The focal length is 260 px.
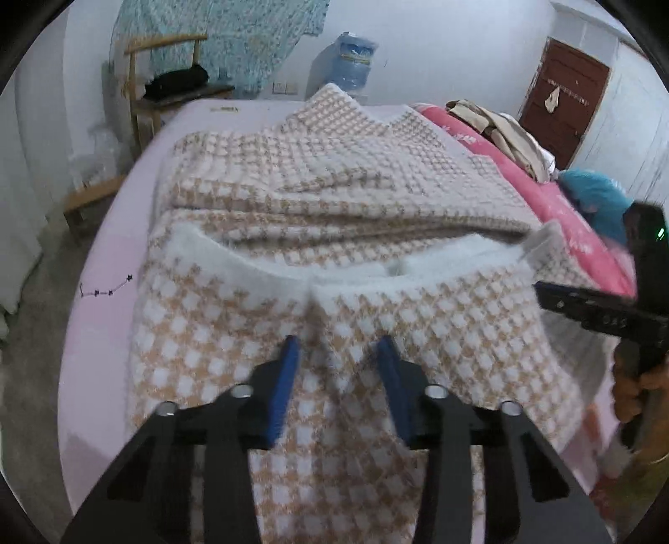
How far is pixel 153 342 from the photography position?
0.10 meters

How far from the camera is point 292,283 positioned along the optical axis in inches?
5.09

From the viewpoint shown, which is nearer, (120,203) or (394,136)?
(120,203)

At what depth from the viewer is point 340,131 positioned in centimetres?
29.8

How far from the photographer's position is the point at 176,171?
181mm

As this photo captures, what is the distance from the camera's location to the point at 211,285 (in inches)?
4.85

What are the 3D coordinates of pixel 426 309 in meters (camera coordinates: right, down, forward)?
(0.049, 0.015, 0.132)

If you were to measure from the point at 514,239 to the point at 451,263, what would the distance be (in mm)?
144

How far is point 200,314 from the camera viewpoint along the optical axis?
0.386 ft

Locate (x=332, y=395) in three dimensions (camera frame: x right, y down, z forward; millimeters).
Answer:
(-1, 52, 110)

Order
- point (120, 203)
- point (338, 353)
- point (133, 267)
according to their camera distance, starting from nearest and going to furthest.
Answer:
point (338, 353) < point (133, 267) < point (120, 203)

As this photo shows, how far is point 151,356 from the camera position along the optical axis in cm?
9.4

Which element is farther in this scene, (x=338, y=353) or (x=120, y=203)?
(x=120, y=203)

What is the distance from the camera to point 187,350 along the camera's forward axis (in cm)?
10.6

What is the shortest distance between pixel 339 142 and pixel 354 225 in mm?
133

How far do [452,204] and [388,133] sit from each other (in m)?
0.19
